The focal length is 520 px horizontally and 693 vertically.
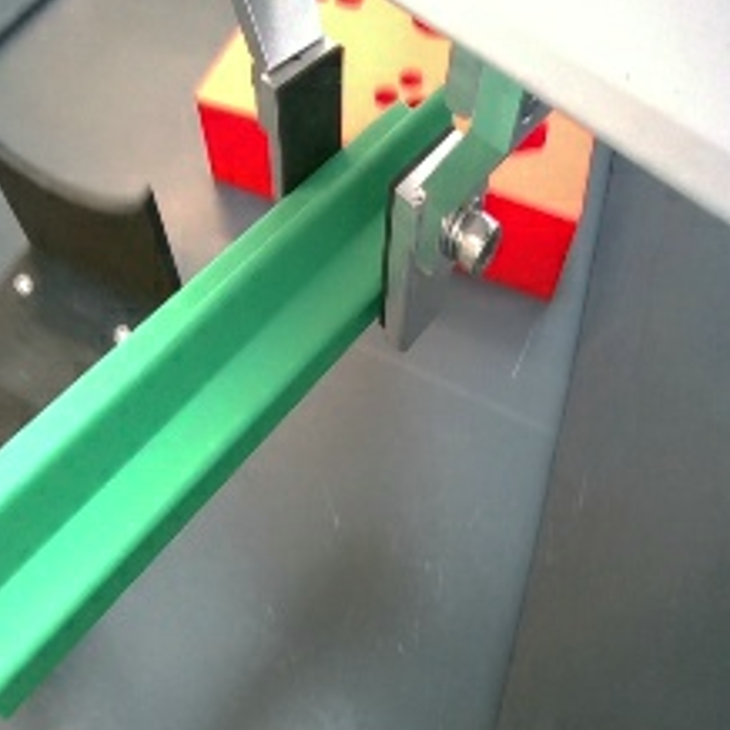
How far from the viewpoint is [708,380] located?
0.22 meters

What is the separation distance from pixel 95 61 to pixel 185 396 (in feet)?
1.31

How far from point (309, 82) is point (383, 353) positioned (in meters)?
0.17

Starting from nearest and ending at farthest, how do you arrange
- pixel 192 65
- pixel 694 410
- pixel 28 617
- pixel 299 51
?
1. pixel 28 617
2. pixel 299 51
3. pixel 694 410
4. pixel 192 65

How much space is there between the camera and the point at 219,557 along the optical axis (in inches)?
9.53

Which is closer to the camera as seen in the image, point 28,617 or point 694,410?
point 28,617

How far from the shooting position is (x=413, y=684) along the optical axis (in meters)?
0.22

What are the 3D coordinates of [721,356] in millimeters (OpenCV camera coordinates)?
(145, -3, 220)

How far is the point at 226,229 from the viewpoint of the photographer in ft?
1.09

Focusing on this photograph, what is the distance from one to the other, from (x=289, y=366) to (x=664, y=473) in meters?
0.16

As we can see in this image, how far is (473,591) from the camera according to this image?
238mm

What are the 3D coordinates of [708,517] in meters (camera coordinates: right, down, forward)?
(0.120, 0.040, 0.190)

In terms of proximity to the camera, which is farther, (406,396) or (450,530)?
(406,396)

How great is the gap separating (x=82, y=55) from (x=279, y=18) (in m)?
0.39

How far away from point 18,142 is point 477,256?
0.40 metres

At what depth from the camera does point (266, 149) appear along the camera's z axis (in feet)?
1.04

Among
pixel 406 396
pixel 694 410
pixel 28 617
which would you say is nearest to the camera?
pixel 28 617

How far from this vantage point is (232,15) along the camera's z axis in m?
0.44

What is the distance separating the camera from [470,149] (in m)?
0.11

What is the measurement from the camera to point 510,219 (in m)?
0.28

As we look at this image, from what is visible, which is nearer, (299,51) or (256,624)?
(299,51)

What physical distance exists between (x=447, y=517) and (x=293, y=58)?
0.18 meters

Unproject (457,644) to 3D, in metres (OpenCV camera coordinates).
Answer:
(0.039, 0.091, 0.228)
